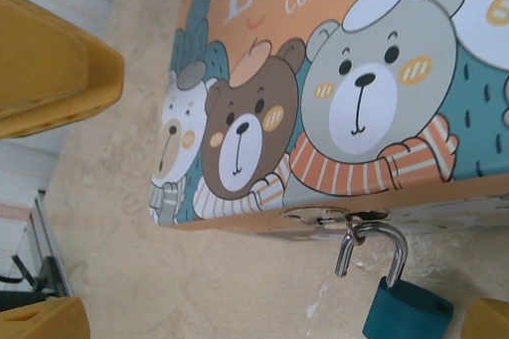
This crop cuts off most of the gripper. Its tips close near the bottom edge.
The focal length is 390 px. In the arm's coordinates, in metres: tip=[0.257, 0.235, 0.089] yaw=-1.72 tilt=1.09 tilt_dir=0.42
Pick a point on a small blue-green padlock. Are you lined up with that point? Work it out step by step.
Small blue-green padlock: pixel (409, 317)
Spot straight below the gripper: (393, 326)
Error right in the picture ≈ 0.005 m
Error up in the picture ≈ 0.003 m
Picture right, in the arm's axes = (cos(yaw), sin(yaw)) = (cos(-1.72), sin(-1.72)) = (-0.149, -0.989)
Picture up, in the arm's axes = (-sin(yaw), cos(yaw)) = (0.989, -0.149)
Move = error right × picture right + error up × picture up = 0.005 × (-0.149, -0.989) + 0.003 × (0.989, -0.149) = (0.002, -0.005) m
New position = tip + move = (0.257, 0.235) + (0.002, -0.005) = (0.259, 0.230) m
Distance to move = √(0.002² + (-0.005)²) = 0.005 m
Lined up (within 0.02 m)? 0.005 < 0.02, so yes
